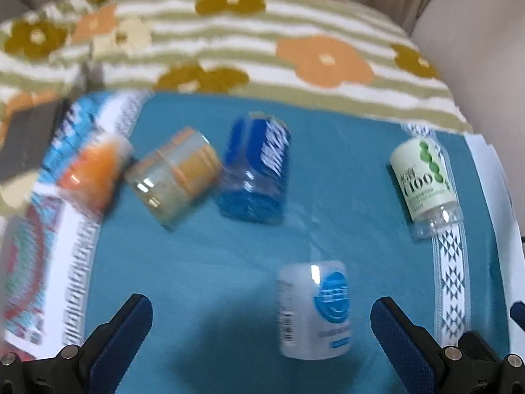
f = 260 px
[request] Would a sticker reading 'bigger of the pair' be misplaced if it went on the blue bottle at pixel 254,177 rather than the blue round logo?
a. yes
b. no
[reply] b. no
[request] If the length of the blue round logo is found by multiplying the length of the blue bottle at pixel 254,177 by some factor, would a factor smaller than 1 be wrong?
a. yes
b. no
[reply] b. no
